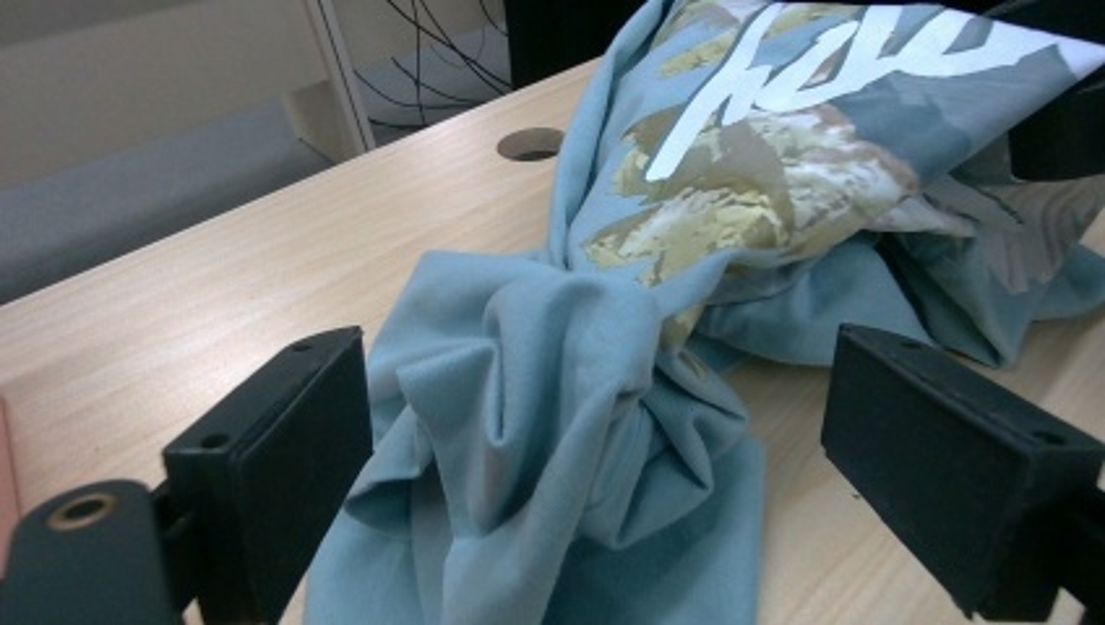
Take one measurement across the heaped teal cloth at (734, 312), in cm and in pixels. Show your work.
True span ≈ 25.4 cm
Edges: (392, 312), (1077, 312)
Span in pixels = 1077 - 392 = 685 px
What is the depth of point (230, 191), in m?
1.781
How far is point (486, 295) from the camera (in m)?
0.164
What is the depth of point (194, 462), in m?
0.060
